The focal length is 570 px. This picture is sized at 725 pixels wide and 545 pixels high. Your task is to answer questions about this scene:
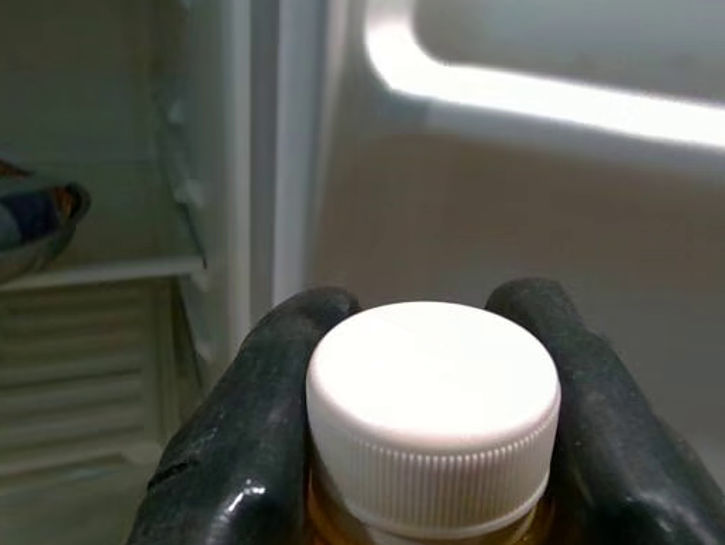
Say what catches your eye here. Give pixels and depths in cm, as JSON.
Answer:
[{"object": "white cap", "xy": [432, 405], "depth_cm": 5.9}]

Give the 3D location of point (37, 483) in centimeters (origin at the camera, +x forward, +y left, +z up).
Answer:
(42.3, 24.9, -16.1)

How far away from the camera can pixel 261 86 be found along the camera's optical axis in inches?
8.90

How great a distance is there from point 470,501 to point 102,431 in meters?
0.467

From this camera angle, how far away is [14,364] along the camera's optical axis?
19.98 inches

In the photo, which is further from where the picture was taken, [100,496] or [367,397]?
[100,496]

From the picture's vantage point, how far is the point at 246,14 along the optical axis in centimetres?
22.8

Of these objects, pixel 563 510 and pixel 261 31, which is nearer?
pixel 563 510

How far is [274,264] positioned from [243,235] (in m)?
0.042

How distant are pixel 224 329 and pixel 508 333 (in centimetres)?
29.5

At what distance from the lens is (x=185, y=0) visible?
1.031 feet

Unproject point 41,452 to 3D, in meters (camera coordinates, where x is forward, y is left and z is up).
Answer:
(0.430, 0.249, -0.139)

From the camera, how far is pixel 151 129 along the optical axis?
57.1cm

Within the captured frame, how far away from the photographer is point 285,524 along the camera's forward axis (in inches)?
2.18

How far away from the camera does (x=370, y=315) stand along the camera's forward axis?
76 millimetres

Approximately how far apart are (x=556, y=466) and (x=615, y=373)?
0.014m

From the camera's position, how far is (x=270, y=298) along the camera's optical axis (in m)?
0.267

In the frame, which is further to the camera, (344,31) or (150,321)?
(150,321)
